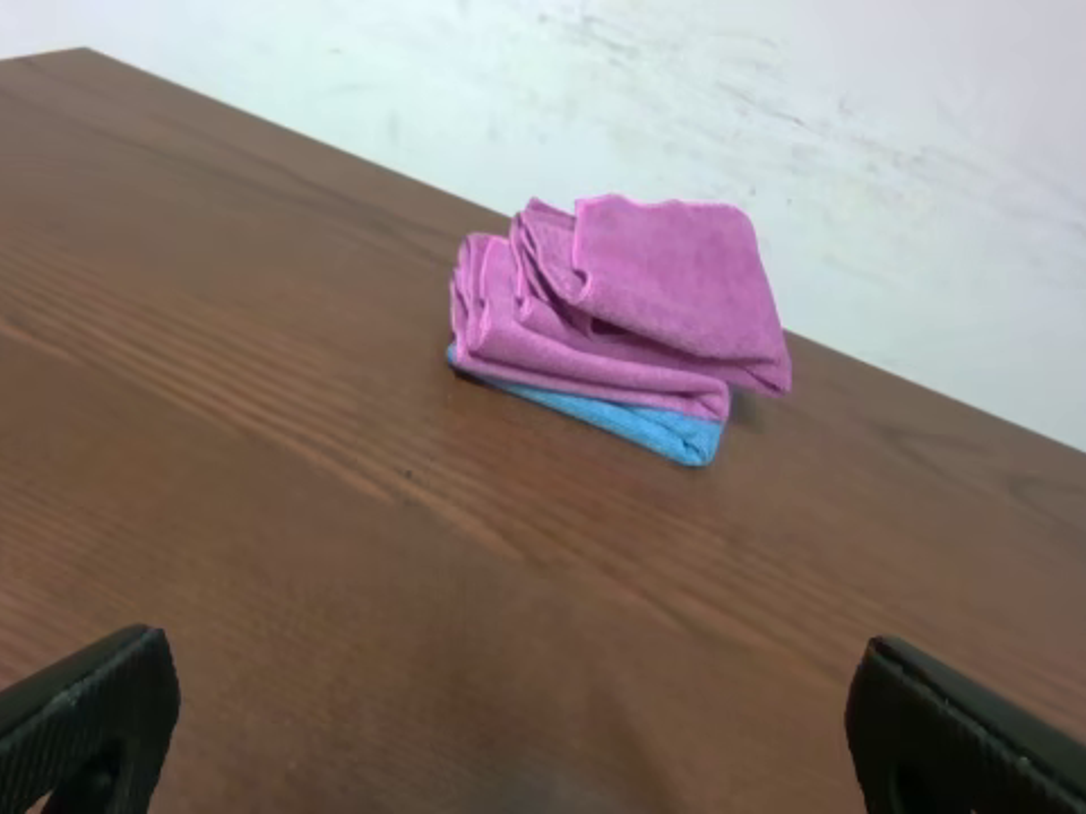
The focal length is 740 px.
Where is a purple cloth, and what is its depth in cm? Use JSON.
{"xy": [645, 283], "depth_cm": 37.8}
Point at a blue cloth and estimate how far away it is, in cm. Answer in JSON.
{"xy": [679, 437], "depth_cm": 40.1}
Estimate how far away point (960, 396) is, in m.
0.609
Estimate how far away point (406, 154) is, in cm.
63.8
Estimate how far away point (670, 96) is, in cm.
56.0
